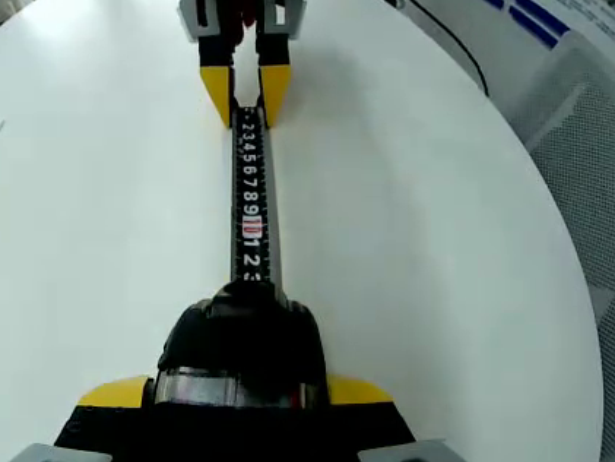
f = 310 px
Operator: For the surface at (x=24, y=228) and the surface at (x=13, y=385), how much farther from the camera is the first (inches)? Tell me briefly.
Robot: Roughly 2.0 inches farther from the camera.
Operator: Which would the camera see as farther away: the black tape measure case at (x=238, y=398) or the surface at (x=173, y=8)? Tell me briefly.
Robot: I think the surface at (x=173, y=8).
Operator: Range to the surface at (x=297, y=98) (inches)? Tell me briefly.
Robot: Close to 9.6 inches.
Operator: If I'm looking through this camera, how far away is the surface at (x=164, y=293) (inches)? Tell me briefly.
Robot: I'd estimate 5.9 inches.
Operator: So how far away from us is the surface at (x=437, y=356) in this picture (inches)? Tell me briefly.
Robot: It's about 5.9 inches away.
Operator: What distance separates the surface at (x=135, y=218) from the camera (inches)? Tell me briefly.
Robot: I'd estimate 6.7 inches.
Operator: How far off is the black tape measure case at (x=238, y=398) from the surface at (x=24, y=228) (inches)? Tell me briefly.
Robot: My estimate is 8.1 inches.
